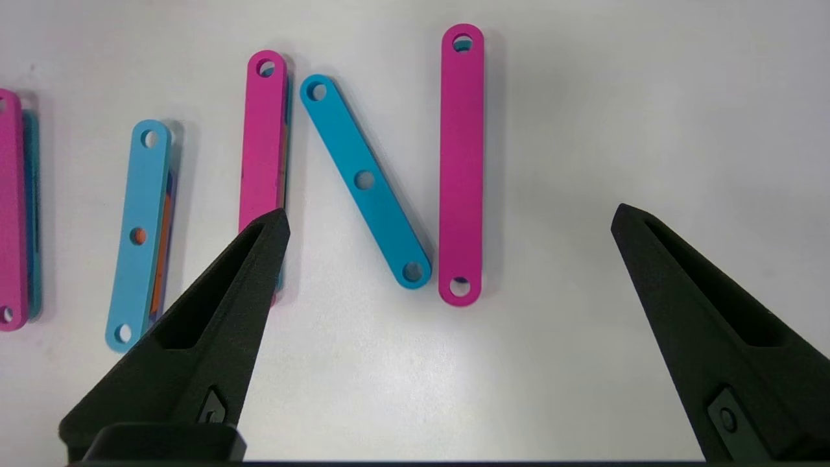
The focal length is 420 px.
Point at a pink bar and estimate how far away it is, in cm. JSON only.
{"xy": [462, 63], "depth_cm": 19.3}
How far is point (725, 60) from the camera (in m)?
0.190
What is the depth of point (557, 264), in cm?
19.7
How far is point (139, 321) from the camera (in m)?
0.211
